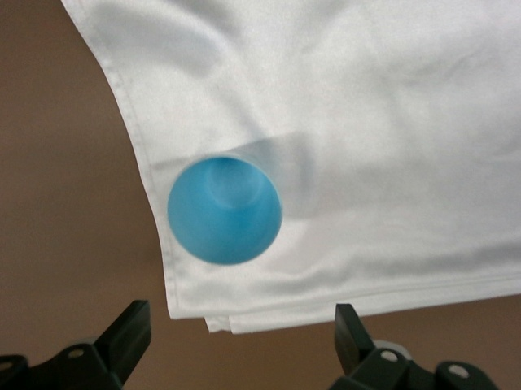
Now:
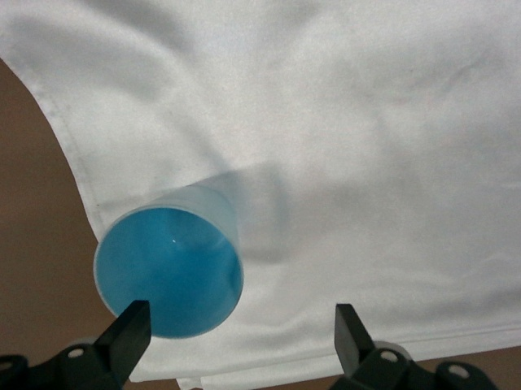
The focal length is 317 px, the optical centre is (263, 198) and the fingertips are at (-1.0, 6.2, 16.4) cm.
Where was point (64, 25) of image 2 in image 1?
[138, 11]
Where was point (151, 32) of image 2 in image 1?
[208, 18]
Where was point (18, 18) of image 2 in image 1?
[102, 4]
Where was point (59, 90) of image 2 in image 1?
[125, 65]
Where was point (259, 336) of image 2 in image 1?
[281, 282]
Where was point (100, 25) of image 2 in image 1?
[167, 11]
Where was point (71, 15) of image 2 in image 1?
[144, 3]
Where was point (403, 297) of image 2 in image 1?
[404, 252]
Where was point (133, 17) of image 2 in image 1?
[193, 5]
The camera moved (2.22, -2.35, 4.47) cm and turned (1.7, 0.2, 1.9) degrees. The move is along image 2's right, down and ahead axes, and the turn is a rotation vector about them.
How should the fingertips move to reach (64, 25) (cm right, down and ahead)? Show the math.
Match in image 1: (138, 11)
Lens distortion: small
Without the rotation = (138, 11) rotated by (-1.7, -0.2, -1.9) degrees = (133, 27)
Disparity in x = 133 - 64 = 69 px
Pixels from centre = 133 - 263 = -130 px
Depth = (focal length × move right - pixels from centre × move ahead) / disparity = (317 × 2.22 - (-130) × 4.47) / 69 = (703.74 - (-581.1)) / 69 = 1284.84 / 69 = 18.6 cm
Right of the camera ≈ -11.8 cm
Down from the camera ≈ -10.3 cm
From the fingertips = (right, down, depth) - fingertips = (-11.8, -10.3, 18.6) - (-1.0, 6.2, 16.4) = (-10.8, -16.5, 2.2) cm
Is that point where the fingertips would close? no
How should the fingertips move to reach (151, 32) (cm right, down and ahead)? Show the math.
Match in image 1: (208, 18)
Lens distortion: small
Without the rotation = (208, 18) rotated by (-1.7, -0.2, -1.9) degrees = (202, 32)
Disparity in x = 202 - 151 = 51 px
Pixels from centre = 202 - 263 = -61 px
Depth = (focal length × move right - pixels from centre × move ahead) / disparity = (317 × 2.22 - (-61) × 4.47) / 51 = (703.74 - (-272.67)) / 51 = 976.41 / 51 = 19.1 cm
Right of the camera = (x - centre x) × depth / focal length = (151 - 263) × 19.1 / 317 = -6.7 cm
Down from the camera = (y - centre y) × depth / focal length = (32 - 198) × 19.1 / 317 = -10.0 cm
From the fingertips = (right, down, depth) - fingertips = (-6.7, -10.0, 19.1) - (-1.0, 6.2, 16.4) = (-5.7, -16.2, 2.7) cm
Is that point where the fingertips would close? no
